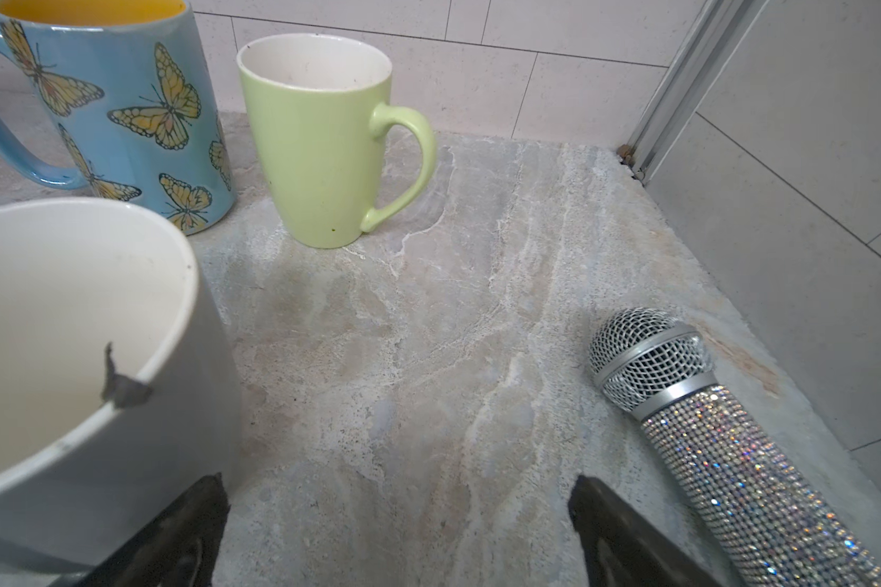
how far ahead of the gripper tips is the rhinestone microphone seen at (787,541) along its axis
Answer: 1.5 cm
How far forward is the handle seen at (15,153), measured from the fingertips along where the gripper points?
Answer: 16.6 cm
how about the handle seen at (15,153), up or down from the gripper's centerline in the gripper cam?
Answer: up
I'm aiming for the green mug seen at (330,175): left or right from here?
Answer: left
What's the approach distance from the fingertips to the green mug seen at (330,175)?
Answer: 14.9 cm
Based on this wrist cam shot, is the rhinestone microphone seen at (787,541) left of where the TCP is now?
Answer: no
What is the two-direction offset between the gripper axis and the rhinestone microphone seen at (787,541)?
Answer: 14.1 cm to the right / 4.5 cm down
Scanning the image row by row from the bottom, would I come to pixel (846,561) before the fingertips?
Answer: yes
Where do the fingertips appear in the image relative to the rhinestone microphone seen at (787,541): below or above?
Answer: above
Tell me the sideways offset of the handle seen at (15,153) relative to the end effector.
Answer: 23.8 cm to the left
